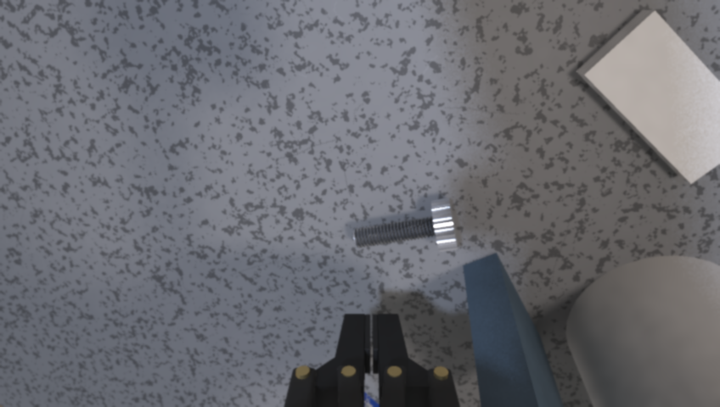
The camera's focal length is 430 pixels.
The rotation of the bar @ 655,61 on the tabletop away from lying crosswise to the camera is 40°.
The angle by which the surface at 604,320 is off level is 90°.
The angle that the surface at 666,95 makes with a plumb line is 90°.
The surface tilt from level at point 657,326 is 90°.
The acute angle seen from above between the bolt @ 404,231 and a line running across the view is 14°.
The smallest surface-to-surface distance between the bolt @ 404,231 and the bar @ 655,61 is 3 inches.
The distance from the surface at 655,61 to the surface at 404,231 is 5 inches.
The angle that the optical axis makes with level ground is 64°.
